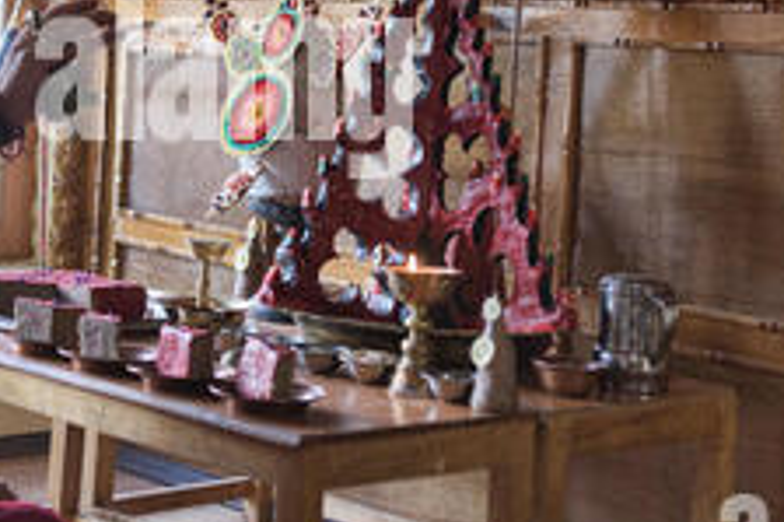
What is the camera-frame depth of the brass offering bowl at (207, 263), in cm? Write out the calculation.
Edge pixels: (208, 233), (208, 309)
True size parallel to the image plane ≈ 16.5 cm
Size in the image = 309 - 233 = 76 px
Focal length ≈ 1590 px
Depth = focal length · true size / size in the image = 1590 · 16.5 / 76 = 345.2 cm
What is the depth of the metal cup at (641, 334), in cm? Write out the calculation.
Edge pixels: (637, 273), (637, 395)
True size parallel to the image plane ≈ 22.8 cm
Size in the image = 395 - 273 = 122 px
Depth = focal length · true size / size in the image = 1590 · 22.8 / 122 = 297.1 cm
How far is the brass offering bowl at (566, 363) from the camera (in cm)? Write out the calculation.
Edge pixels: (533, 373), (602, 373)
True size parallel to the image plane ≈ 12.5 cm
Size in the image = 602 - 533 = 69 px
Depth = focal length · true size / size in the image = 1590 · 12.5 / 69 = 288.0 cm
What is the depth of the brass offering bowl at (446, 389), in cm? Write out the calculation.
Edge pixels: (425, 386), (472, 386)
True size parallel to the image plane ≈ 8.2 cm
Size in the image = 472 - 425 = 47 px
Depth = focal length · true size / size in the image = 1590 · 8.2 / 47 = 277.4 cm
